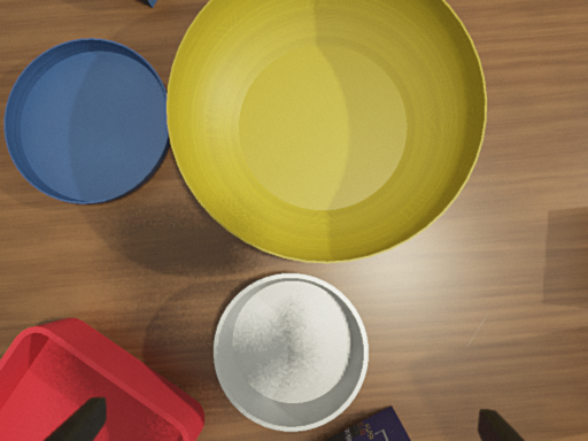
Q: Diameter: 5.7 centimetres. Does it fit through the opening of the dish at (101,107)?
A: yes
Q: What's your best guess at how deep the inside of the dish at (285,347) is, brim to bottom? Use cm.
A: 3.0 centimetres
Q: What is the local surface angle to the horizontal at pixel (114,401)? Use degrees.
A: 0°
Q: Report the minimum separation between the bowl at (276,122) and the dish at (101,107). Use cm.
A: 1.8 centimetres
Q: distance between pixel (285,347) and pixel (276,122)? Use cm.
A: 14.6 centimetres
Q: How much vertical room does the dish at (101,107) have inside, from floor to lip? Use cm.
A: 1.3 centimetres
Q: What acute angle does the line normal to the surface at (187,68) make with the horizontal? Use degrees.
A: 15°
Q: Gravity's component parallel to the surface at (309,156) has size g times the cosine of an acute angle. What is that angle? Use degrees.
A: 90°
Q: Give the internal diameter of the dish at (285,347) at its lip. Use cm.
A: 8.4 centimetres
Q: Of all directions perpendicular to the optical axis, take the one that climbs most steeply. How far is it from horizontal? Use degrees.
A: 5°
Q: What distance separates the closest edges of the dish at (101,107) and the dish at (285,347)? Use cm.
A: 9.5 centimetres
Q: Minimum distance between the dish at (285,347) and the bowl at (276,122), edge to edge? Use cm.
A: 1.0 centimetres
